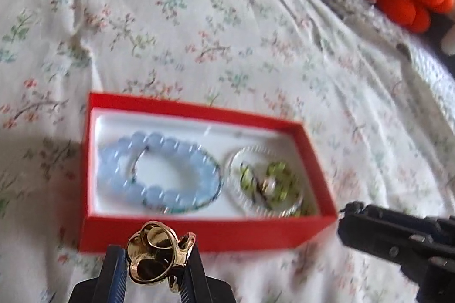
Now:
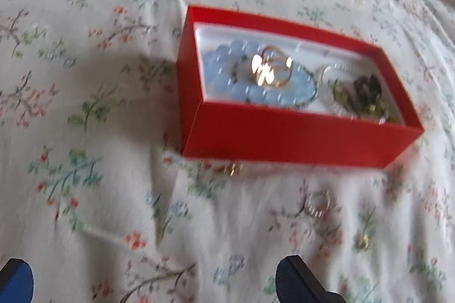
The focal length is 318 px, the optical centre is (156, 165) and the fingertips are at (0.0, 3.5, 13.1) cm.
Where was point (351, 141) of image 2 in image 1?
[253, 235]
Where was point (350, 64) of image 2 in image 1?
[265, 144]
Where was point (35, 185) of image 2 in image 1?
out of view
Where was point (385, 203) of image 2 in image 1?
[293, 286]
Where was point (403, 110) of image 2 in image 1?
[318, 193]
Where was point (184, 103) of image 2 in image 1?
[80, 199]
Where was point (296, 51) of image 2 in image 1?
[205, 135]
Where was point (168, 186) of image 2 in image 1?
[63, 284]
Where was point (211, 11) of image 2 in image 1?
[113, 98]
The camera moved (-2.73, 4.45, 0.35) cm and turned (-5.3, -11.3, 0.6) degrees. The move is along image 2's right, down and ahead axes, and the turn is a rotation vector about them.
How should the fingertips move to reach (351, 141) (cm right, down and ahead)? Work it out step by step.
Match in image 1: (253, 235)
Lens distortion: too large to triangulate
Estimated depth ≈ 18.5 cm
Right of the camera ≈ 13.1 cm
Down from the camera ≈ -1.7 cm
Offset = (right, down, depth) - fingertips = (13.1, -1.7, 18.5) - (0.0, 3.5, 13.1) = (13.1, -5.2, 5.4) cm
Between the fingers? no
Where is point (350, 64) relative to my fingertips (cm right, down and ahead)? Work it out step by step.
Match in image 1: (265, 144)
Lens distortion: too large to triangulate
Estimated depth ≈ 22.1 cm
Right of the camera ≈ 16.3 cm
Down from the camera ≈ -8.5 cm
Offset = (right, down, depth) - fingertips = (16.3, -8.5, 22.1) - (0.0, 3.5, 13.1) = (16.3, -12.0, 9.0) cm
Between the fingers? no
